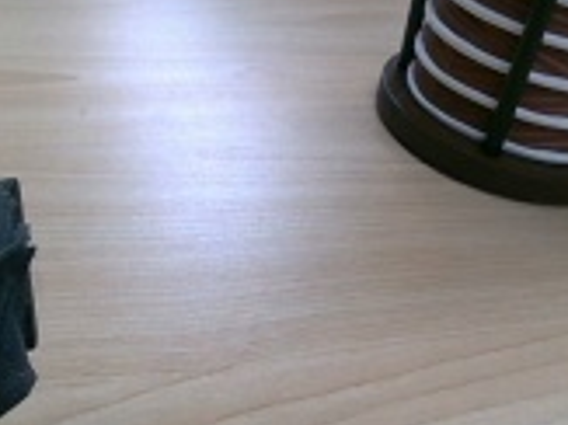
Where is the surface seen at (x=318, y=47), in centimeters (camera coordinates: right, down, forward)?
(1.6, -7.6, 34.4)

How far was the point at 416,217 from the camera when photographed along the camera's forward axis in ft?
0.814

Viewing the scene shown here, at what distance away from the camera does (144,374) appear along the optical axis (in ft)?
0.580

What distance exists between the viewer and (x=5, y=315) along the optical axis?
8.2 centimetres

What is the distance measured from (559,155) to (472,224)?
4.4 centimetres

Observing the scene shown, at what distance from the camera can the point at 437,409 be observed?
0.184 m

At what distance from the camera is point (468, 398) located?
188 millimetres

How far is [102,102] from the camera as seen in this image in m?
0.272

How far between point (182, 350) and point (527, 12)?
0.151 meters

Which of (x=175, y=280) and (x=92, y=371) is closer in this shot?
(x=92, y=371)

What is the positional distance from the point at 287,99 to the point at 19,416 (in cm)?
17.4

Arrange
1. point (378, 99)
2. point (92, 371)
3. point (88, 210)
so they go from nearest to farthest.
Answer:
point (92, 371)
point (88, 210)
point (378, 99)

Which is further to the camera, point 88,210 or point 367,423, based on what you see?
point 88,210

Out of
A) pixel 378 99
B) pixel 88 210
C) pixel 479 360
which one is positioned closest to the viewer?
pixel 479 360

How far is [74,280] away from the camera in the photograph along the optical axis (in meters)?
0.198

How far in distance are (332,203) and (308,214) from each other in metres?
0.011

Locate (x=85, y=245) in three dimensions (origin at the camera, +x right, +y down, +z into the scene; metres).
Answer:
(-0.055, 0.009, 0.210)

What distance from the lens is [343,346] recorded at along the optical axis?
0.196 metres

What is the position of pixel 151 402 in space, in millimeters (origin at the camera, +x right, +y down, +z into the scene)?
(-30, 43, 171)

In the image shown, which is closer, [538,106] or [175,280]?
[175,280]

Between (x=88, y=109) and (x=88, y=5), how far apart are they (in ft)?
0.303

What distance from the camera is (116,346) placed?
18.2cm
